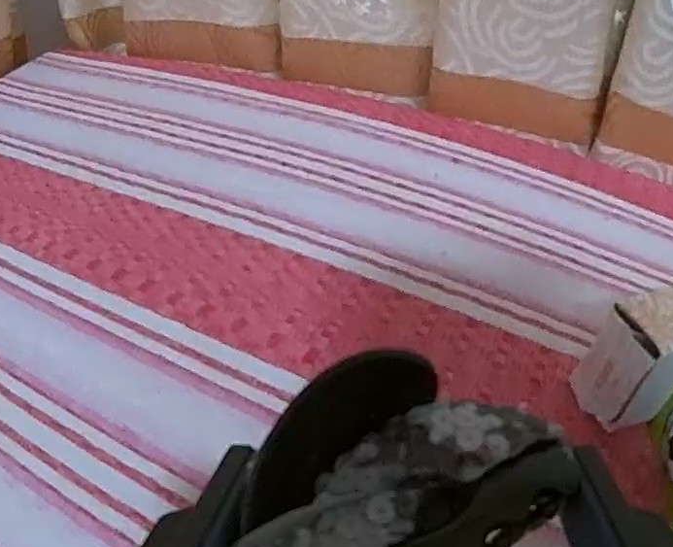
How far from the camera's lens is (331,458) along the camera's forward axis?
98 mm

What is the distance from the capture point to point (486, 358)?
194 millimetres

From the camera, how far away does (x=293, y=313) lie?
8.14 inches

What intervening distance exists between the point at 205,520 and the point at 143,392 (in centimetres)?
9.8

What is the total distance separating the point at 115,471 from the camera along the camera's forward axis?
6.13 inches

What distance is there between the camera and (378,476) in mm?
94

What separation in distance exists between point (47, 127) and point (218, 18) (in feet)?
0.41

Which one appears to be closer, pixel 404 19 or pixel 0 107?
pixel 404 19

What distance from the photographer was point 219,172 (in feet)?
0.90

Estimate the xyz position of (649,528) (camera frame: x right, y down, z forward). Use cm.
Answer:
(4.9, 4.0, 7.8)

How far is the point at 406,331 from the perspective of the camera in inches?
7.96

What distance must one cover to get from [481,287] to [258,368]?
0.09 m

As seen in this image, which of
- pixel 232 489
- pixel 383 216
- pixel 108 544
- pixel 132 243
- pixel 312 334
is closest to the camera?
pixel 232 489

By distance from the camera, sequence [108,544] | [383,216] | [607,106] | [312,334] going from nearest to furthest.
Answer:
1. [108,544]
2. [312,334]
3. [383,216]
4. [607,106]

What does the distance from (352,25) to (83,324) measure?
0.22m

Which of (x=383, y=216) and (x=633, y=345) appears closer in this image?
(x=633, y=345)

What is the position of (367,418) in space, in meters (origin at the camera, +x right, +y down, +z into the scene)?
(0.005, 0.025, 0.099)

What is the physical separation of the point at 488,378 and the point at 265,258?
96mm

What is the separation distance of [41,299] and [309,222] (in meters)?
0.11

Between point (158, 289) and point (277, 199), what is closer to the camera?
point (158, 289)

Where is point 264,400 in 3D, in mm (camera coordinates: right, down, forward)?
(-22, 38, 177)

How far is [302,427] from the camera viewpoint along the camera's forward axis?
9.6 centimetres

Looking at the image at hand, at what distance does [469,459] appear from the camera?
9.3cm
